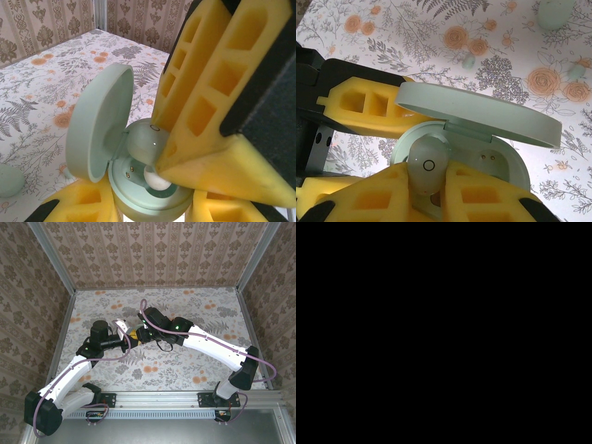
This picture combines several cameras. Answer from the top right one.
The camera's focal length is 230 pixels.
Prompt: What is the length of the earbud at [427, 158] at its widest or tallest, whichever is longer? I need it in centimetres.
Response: 2.1 centimetres or so.

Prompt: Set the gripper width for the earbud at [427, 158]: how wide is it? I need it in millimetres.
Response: About 14 millimetres, judging by the image.

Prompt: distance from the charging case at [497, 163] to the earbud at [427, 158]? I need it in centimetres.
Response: Straight line: 3.4 centimetres.

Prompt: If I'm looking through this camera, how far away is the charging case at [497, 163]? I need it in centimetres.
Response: 9.6 centimetres or so.

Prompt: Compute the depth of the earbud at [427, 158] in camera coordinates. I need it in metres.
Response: Looks like 0.081 metres.

